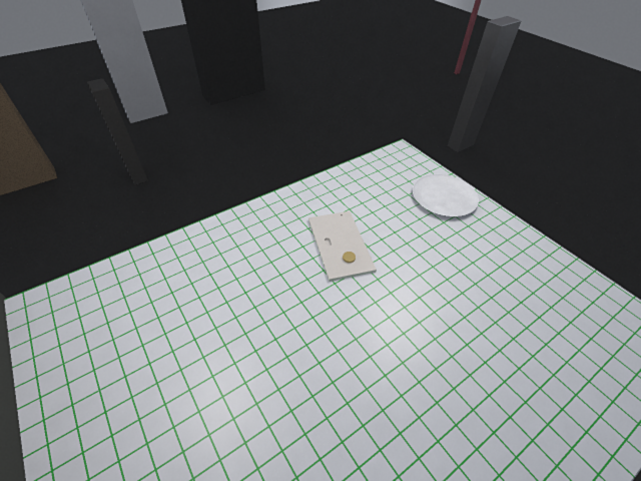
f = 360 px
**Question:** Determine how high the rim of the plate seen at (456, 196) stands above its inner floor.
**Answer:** 0.012 m

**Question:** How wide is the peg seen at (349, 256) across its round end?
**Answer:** 0.031 m

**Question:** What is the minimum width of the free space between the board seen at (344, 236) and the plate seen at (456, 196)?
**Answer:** 0.191 m

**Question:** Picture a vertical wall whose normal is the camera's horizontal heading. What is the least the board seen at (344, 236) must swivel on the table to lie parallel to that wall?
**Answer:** 75 deg

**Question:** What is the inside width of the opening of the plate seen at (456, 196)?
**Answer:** 0.179 m

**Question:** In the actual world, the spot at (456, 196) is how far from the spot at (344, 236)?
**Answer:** 0.369 m

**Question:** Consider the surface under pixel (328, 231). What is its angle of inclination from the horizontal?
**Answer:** 0 deg

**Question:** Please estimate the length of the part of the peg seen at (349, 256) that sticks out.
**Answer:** 0.006 m

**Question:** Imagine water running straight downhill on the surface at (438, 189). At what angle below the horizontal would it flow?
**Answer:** 0 deg

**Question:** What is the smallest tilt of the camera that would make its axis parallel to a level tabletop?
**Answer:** 48 deg

